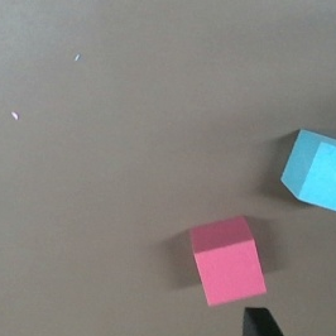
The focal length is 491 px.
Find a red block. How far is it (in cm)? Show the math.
Position in the image: (229, 260)
Edges: (217, 221), (237, 299)
Span in the image = √((237 - 217)² + (299 - 221)²) = 81 px
Actual span ≈ 8.1 cm
Depth = focal length × actual span / span in the image = 491 × 8.1 / 81 = 49.1 cm
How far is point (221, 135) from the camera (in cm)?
50.8
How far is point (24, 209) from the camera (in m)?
0.537
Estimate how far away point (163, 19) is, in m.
0.480
